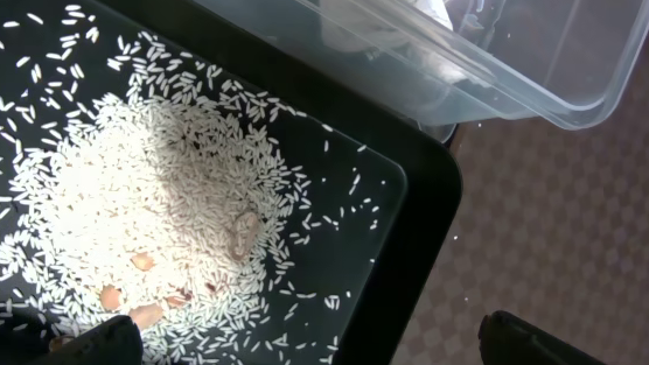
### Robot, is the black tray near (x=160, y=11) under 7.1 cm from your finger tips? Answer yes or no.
no

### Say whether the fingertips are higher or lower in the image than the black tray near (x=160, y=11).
lower

